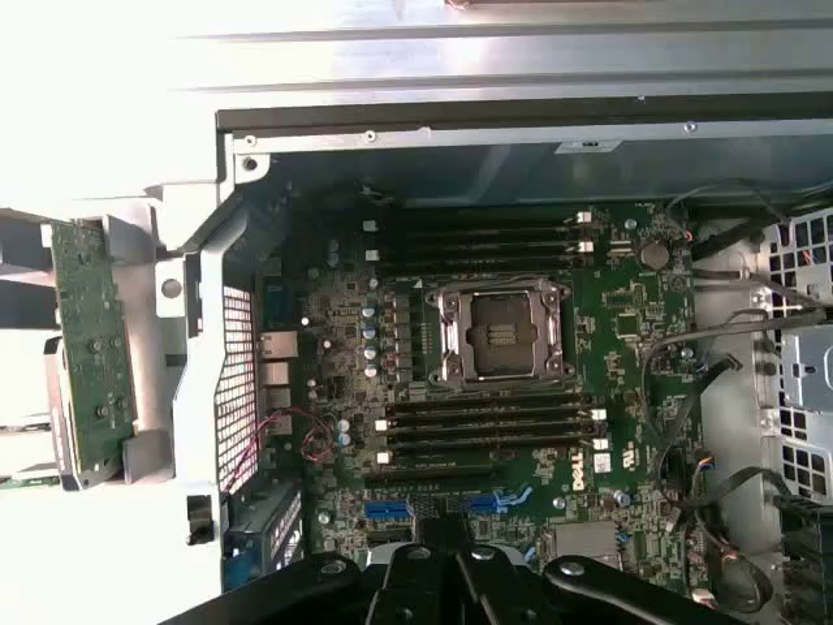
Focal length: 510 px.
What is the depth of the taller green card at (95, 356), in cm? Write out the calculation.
Physical size ≈ 16.1 cm
Opposite edges: (82, 223), (108, 478)
Size in pixels = √((108 − 82)² + (478 − 223)²) = 256 px
Distance from the camera = focal length × physical size ÷ size in pixels = 510 × 16.1 ÷ 256 = 32.1 cm
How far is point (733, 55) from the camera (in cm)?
39.1
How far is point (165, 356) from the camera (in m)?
0.37
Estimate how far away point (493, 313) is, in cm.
36.1
